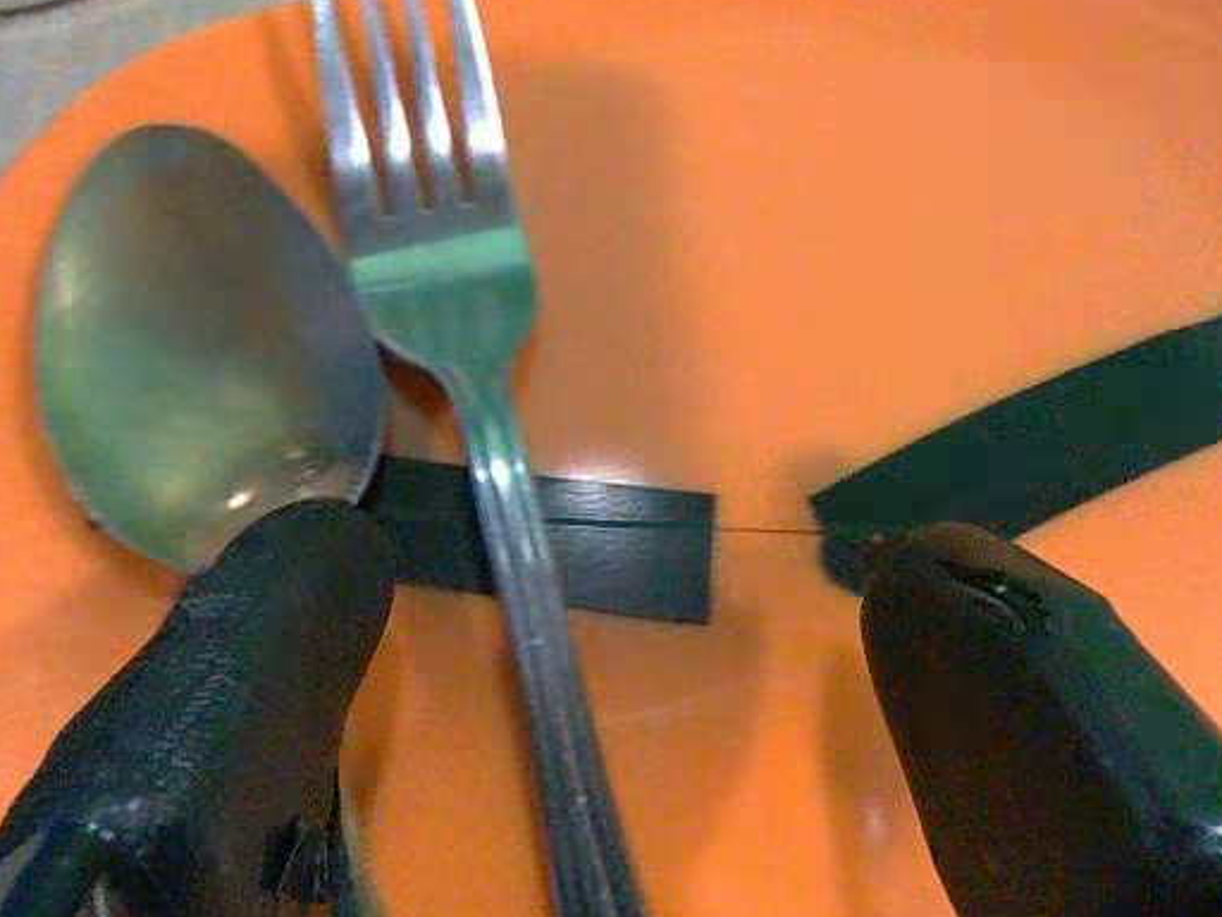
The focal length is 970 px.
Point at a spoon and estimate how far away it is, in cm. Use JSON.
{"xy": [208, 364], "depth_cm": 12.6}
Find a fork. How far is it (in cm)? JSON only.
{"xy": [442, 273], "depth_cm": 13.7}
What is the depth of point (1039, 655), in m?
0.071
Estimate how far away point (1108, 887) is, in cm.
6.2
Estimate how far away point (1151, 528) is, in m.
0.130
